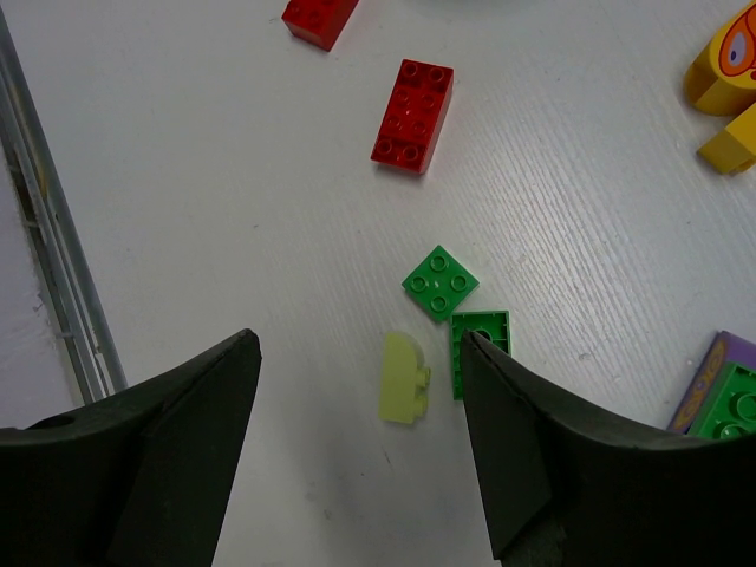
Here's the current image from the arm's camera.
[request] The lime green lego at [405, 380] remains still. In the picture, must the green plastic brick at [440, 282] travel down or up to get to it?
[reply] down
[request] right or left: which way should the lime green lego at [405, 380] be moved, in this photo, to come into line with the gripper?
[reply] left
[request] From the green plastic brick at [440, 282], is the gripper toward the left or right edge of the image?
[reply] left
